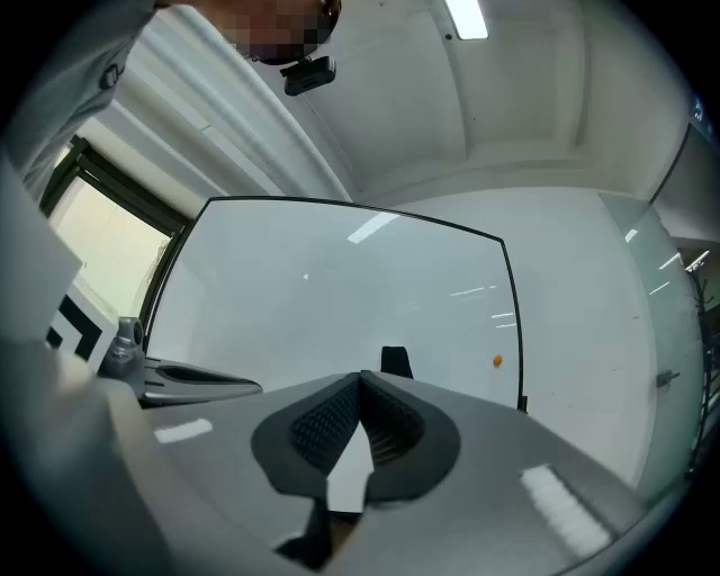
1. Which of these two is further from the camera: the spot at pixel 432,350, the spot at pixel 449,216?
spot at pixel 449,216
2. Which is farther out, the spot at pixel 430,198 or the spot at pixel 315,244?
spot at pixel 430,198
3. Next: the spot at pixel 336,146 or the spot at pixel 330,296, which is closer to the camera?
spot at pixel 330,296
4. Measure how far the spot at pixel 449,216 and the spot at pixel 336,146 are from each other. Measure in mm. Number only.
1304
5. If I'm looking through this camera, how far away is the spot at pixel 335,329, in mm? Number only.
389
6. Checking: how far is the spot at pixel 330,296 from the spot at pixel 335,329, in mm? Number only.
82
